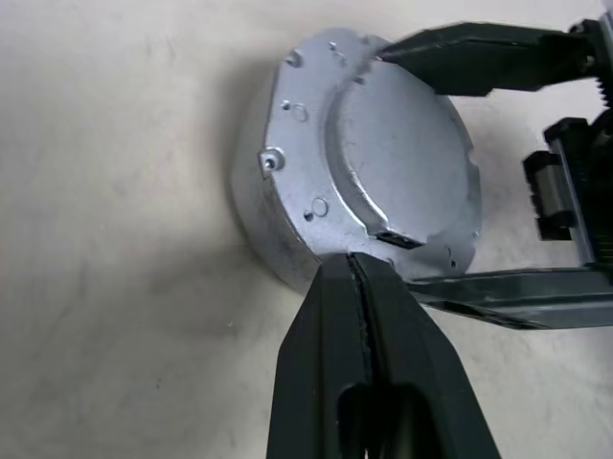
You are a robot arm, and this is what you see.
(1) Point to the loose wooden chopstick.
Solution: Not visible.
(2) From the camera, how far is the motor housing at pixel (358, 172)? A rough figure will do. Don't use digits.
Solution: Ten centimetres.
